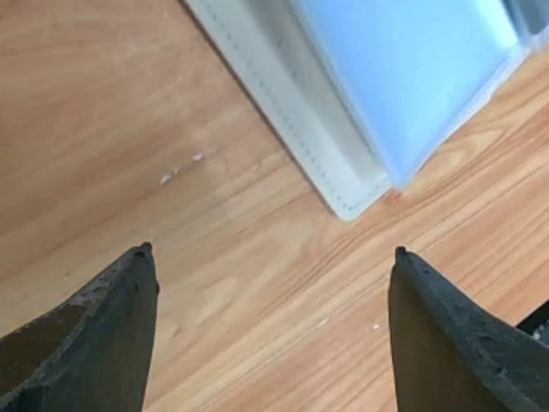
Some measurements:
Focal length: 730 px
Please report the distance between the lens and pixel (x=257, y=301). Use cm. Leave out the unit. 20.5
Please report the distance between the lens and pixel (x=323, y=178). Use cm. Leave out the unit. 20.0
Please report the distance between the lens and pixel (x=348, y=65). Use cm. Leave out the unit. 17.5
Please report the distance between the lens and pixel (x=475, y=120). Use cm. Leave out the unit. 22.1
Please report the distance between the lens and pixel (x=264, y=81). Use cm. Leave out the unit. 18.3
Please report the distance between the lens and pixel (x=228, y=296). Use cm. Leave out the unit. 20.0
